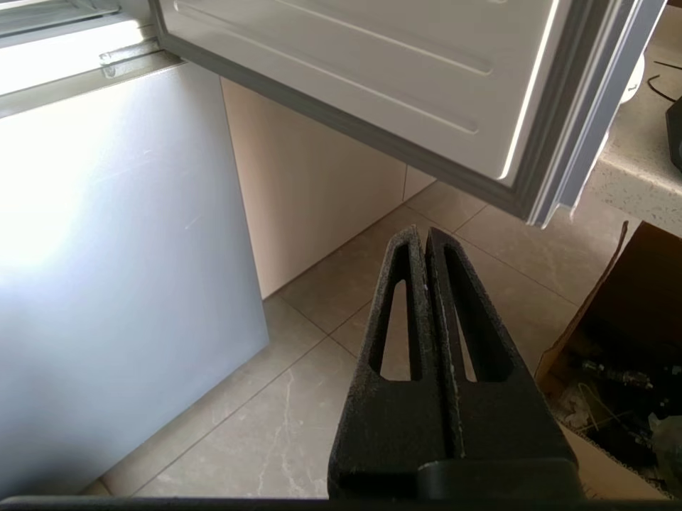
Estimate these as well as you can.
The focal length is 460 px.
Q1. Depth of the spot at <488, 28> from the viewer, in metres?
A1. approximately 0.343 metres

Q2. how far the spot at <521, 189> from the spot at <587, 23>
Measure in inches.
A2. approximately 5.5 inches

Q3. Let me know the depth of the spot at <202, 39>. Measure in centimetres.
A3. approximately 61.5 centimetres

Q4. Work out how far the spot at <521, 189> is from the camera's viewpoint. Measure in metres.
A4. approximately 0.393 metres

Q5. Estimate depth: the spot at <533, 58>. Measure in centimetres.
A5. approximately 33.0 centimetres

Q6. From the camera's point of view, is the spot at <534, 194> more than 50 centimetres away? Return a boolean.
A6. false

